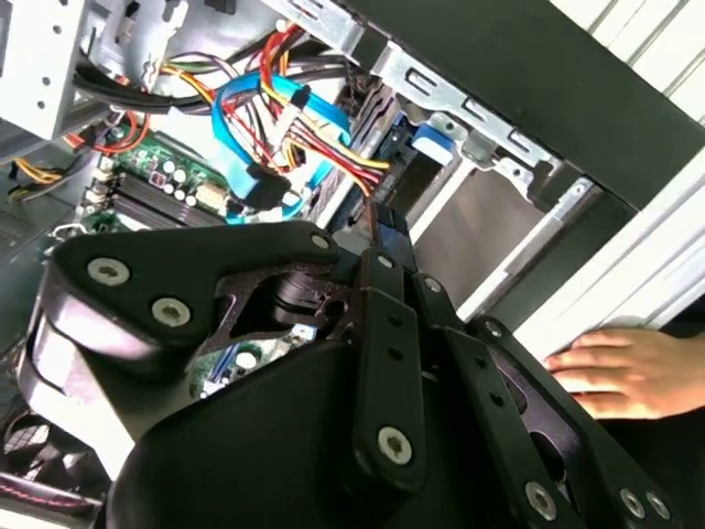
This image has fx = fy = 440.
Judging by eye, the surface at x=197, y=198 is 340 mm from the camera.
Judging by eye, the surface at x=452, y=499 is 69 mm from the camera.
Judging by eye, the surface at x=42, y=449 is 340 mm from the camera.
Judging by eye, the blue rail seen at x=434, y=141 is 175 mm from the camera.
Judging by eye, the surface at x=585, y=268 is 395 mm from the camera.
